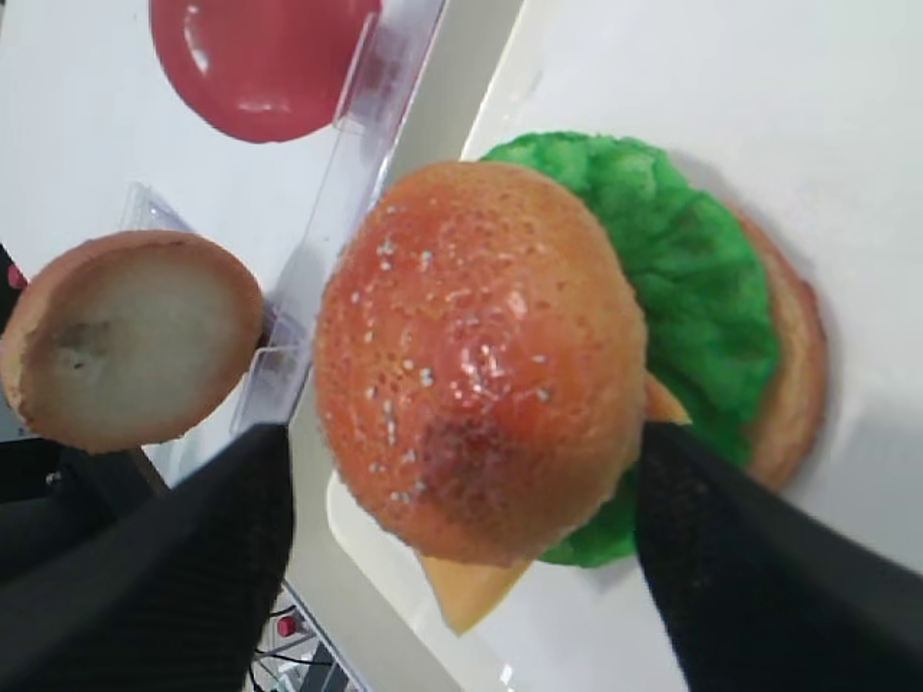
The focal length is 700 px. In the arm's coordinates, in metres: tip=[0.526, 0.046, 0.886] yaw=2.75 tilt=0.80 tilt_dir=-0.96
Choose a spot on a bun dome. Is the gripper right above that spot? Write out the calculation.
Bun dome: at (476, 362)
Spot straight below the gripper: (470, 466)
Error right in the image: about 0.001 m
Error up in the image: about 0.018 m
Image right, in the arm's axes = (cos(yaw), sin(yaw)) = (cos(2.75), sin(2.75)) = (-0.924, 0.382)
Image up, in the arm's axes = (-sin(yaw), cos(yaw)) = (-0.382, -0.924)
Move = error right * image right + error up * image up = 0.001 * (-0.924, 0.382) + 0.018 * (-0.382, -0.924) = (-0.008, -0.016) m
New position = tip + move = (0.526, 0.046) + (-0.008, -0.016) = (0.518, 0.030) m
Length of the move = sqrt((-0.008)^2 + (-0.016)^2) = 0.018 m
Lined up (within 0.02 m)? 0.018 < 0.02, so yes
